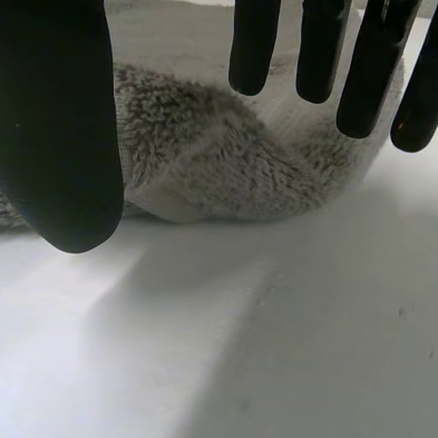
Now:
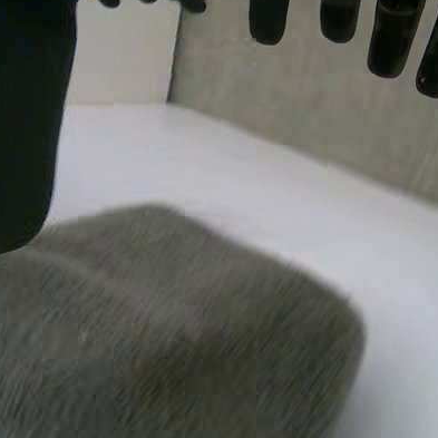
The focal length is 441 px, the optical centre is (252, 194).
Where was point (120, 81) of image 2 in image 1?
out of view
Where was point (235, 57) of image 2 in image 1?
out of view
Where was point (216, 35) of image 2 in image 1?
out of view
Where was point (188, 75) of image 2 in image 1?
out of view
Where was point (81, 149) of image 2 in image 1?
out of view
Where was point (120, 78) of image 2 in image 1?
out of view
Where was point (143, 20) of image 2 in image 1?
out of view
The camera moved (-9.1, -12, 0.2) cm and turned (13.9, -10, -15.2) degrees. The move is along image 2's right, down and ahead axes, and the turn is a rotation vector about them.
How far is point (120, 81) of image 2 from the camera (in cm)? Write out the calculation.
In image 1: out of view, so can't triangulate
Estimated depth ≈ 86.2 cm
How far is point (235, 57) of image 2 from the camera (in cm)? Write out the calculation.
In image 1: out of view, so can't triangulate
Estimated depth ≈ 86.0 cm
